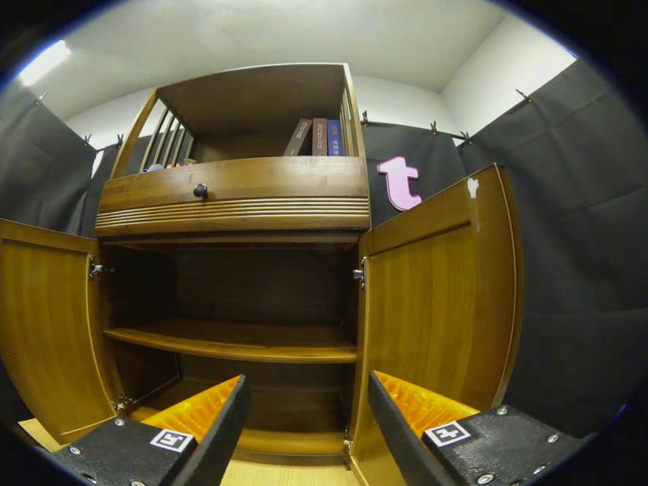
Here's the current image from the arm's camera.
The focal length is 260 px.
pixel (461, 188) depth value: 17 cm.
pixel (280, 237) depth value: 42 cm.
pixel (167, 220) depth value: 40 cm.
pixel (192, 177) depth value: 43 cm.
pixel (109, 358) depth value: 37 cm.
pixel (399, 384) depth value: 12 cm.
